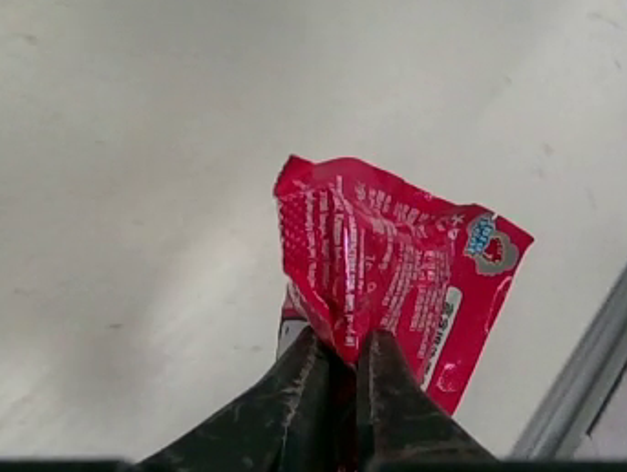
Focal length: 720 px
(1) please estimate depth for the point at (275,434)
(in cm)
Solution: About 8.9 centimetres.
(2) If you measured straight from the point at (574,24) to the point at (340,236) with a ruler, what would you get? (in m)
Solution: Estimated: 0.367 metres.
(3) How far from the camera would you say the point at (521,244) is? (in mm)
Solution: I'd say 191 millimetres.
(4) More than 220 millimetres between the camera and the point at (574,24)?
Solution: yes
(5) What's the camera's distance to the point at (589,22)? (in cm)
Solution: Its depth is about 43.9 centimetres.
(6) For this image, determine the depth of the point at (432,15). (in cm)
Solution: 35.7 centimetres.
